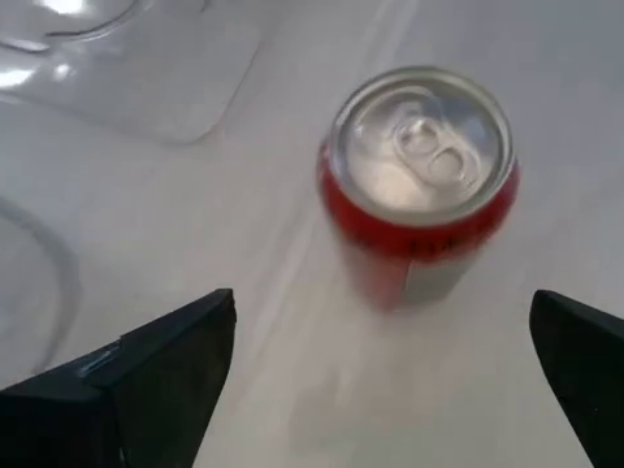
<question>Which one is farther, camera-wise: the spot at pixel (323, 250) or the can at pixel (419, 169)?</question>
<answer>The spot at pixel (323, 250)</answer>
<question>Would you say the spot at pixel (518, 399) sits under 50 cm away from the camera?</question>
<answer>Yes</answer>
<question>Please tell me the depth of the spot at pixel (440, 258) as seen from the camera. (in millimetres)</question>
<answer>128 mm</answer>
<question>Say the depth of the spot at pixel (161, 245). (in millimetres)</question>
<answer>266 mm</answer>
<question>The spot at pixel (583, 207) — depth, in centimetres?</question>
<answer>23.2 cm</answer>
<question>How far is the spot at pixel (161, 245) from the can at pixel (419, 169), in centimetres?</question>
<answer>19.2 cm</answer>
